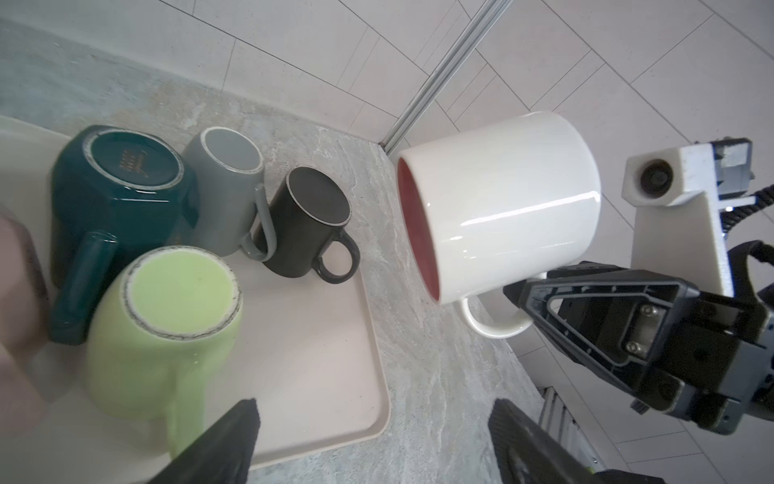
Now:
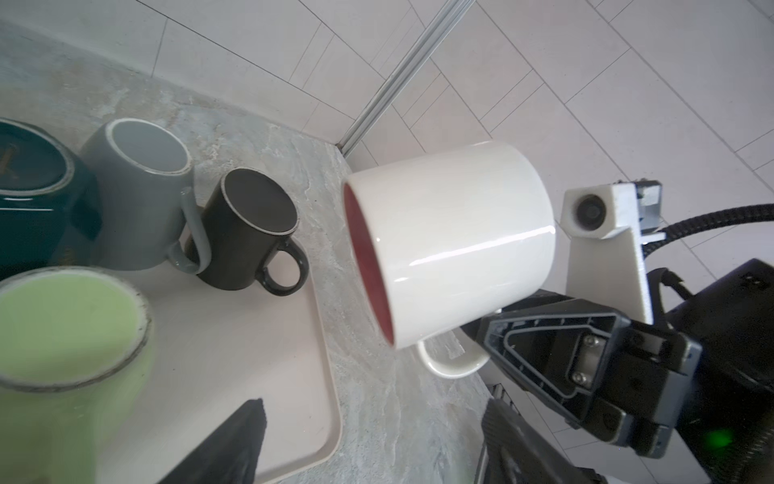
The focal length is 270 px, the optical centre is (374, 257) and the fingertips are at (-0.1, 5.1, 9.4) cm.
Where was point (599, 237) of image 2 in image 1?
[665, 204]
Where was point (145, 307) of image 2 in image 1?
[236, 281]
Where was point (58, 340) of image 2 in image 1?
[180, 301]
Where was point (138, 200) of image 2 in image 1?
[222, 195]
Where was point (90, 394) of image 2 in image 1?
[202, 345]
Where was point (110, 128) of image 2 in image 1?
[203, 135]
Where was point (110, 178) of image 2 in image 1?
[203, 177]
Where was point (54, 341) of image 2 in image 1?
[177, 302]
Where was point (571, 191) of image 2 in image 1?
[634, 158]
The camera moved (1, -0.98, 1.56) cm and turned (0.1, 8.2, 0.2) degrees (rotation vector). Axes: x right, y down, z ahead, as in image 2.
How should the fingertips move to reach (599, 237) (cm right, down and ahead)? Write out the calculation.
Match in image 1: (665, 204)
Lens distortion: small, but non-square pixels can throw off triangulation
Estimated depth: about 17.0 cm
Right of the camera = (x - centre x) * depth / focal length = (599 - 374) * 17.0 / 270 = 14.2 cm
Down from the camera = (y - centre y) * depth / focal length = (237 - 257) * 17.0 / 270 = -1.3 cm
From the fingertips = (right, down, depth) - fingertips = (14.2, -1.3, 17.0) - (-0.1, 5.1, 9.4) = (14.3, -6.4, 7.6) cm
Would closing now pinch that exact spot? no
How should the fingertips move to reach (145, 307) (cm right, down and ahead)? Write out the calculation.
Match in image 1: (236, 281)
Lens distortion: small
Corrected for the turn = (236, 281) rotated by (-0.1, -8.2, -0.2) degrees = (183, 284)
Parallax in x = 183 - 145 = 38 px
Pixels from centre = 183 - 374 = -191 px
Depth = (focal length * move right - pixels from centre * move ahead) / parallax = (270 * 1 - (-191) * 1.56) / 38 = (270 - (-297.96)) / 38 = 567.96 / 38 = 14.9 cm
Right of the camera: about -12.6 cm
Down from the camera: about 2.6 cm
From the fingertips = (right, down, depth) - fingertips = (-12.6, 2.6, 14.9) - (-0.1, 5.1, 9.4) = (-12.5, -2.5, 5.5) cm
Would closing now pinch that exact spot? no
